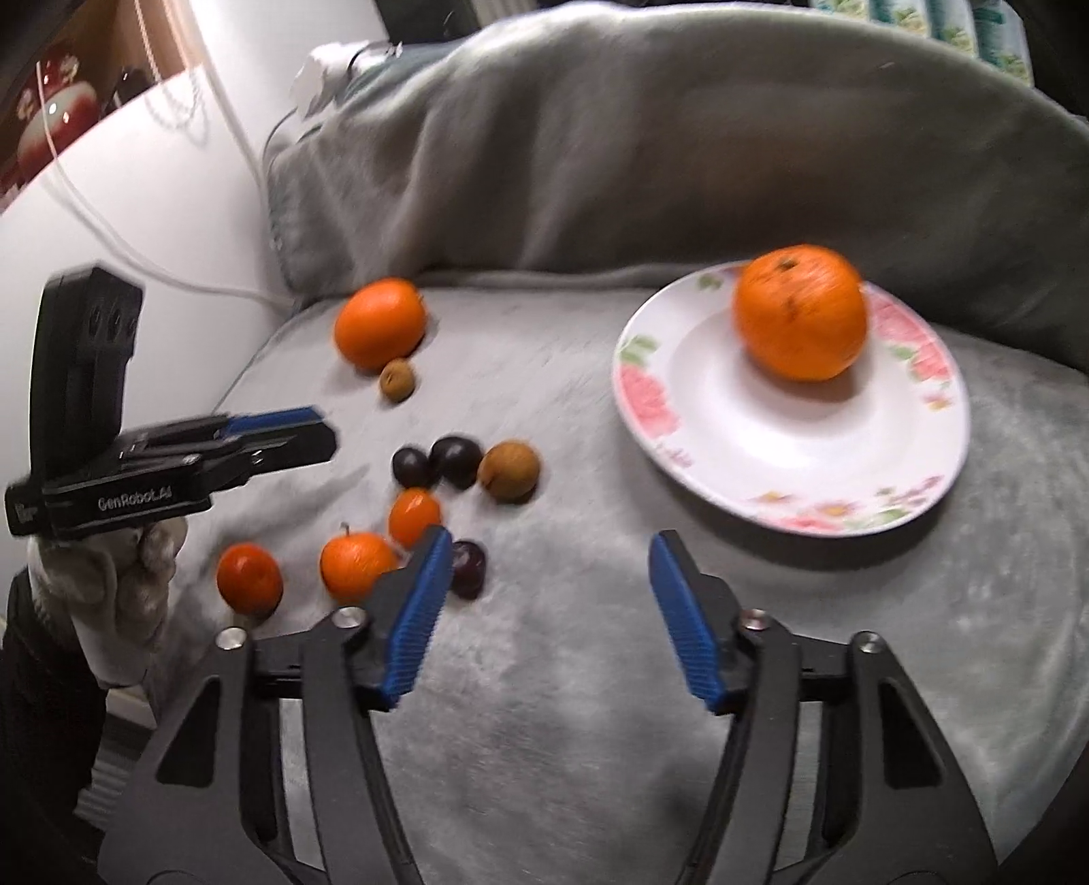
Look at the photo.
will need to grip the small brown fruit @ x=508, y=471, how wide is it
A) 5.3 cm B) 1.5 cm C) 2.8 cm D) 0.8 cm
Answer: C
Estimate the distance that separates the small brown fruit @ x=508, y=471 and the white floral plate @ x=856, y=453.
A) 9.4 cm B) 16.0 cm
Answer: B
